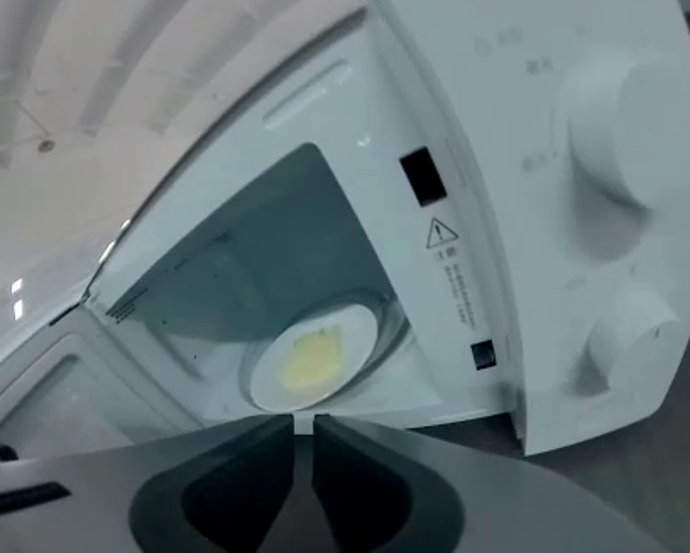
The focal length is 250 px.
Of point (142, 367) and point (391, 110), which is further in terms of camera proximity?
point (142, 367)

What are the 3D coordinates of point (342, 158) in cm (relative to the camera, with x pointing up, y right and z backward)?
(5.0, 0.0, -10.4)

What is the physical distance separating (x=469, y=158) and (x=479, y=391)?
14.6cm

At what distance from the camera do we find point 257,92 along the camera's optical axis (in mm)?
93

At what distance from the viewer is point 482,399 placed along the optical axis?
0.16 meters

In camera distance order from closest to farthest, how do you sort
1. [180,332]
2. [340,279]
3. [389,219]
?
1. [389,219]
2. [180,332]
3. [340,279]

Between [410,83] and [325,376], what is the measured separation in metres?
0.22

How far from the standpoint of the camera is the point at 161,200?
125 mm

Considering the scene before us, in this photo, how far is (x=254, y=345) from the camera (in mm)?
369

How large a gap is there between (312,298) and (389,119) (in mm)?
371

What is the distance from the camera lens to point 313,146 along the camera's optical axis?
4.23 inches

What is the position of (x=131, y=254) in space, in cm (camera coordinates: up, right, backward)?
(1.9, -15.9, -15.1)

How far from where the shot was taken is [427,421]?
18.3 centimetres

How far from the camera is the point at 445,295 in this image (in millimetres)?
128

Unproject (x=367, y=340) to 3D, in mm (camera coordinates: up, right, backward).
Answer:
(-61, 22, -239)

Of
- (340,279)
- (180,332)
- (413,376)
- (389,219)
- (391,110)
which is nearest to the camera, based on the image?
(391,110)

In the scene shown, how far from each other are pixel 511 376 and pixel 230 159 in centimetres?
19.1

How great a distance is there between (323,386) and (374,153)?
0.19 m

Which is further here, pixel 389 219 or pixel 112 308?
pixel 112 308

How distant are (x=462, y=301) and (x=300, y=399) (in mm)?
165

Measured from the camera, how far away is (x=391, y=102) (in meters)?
0.09

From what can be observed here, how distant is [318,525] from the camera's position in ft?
0.50
